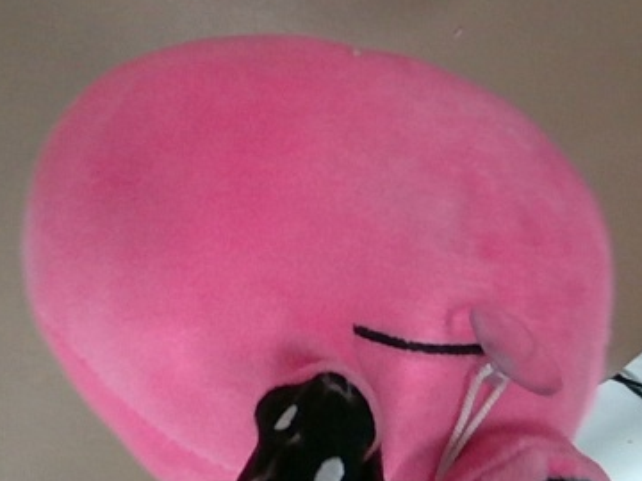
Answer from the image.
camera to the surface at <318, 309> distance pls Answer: 18 cm
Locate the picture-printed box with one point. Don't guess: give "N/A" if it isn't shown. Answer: N/A
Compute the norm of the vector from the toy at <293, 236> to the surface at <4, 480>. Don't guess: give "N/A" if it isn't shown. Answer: 77 cm
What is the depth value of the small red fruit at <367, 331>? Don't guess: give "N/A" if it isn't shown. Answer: N/A
